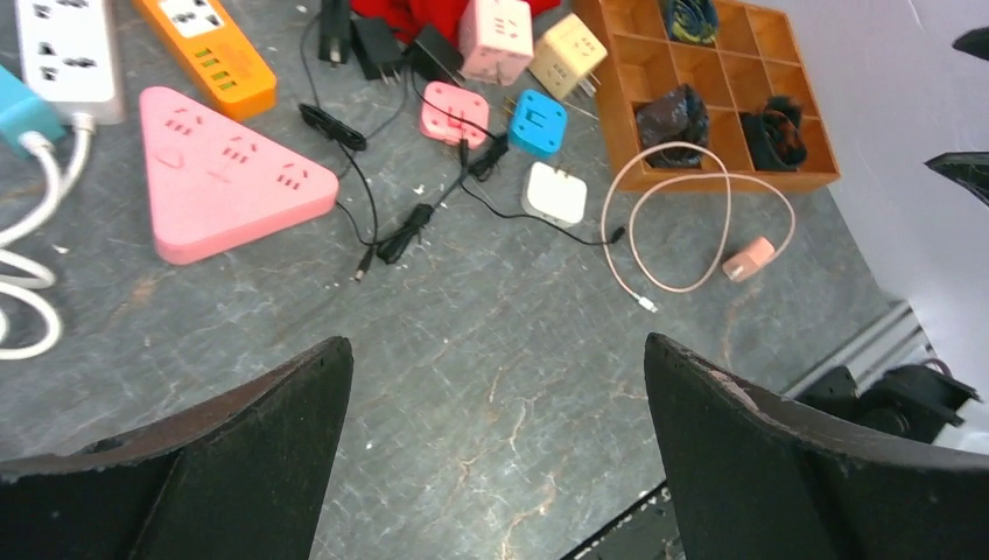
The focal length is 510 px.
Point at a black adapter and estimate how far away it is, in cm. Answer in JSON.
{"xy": [376, 46], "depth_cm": 45.9}
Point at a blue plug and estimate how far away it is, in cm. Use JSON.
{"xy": [537, 127], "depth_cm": 52.3}
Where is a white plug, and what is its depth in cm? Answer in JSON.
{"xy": [70, 61], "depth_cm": 35.2}
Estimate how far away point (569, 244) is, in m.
0.52
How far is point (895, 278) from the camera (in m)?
0.74
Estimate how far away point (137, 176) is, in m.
0.38
